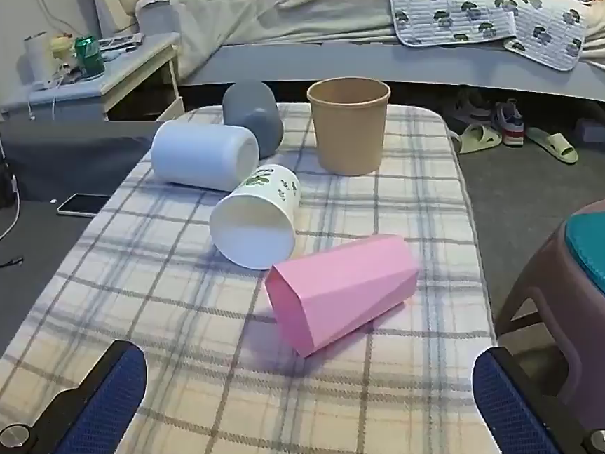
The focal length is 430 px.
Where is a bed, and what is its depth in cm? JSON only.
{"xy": [383, 21], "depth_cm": 126.1}
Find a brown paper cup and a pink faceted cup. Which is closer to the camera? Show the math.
Brown paper cup: pixel (348, 123), depth ≈ 42.9 cm
Pink faceted cup: pixel (344, 292), depth ≈ 27.3 cm
Compare the depths: 27.3 < 42.9
Answer: pink faceted cup
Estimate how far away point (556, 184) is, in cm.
129.8
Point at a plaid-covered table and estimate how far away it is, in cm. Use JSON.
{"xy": [255, 442], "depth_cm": 24.3}
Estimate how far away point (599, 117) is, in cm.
153.4
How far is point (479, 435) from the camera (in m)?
0.23
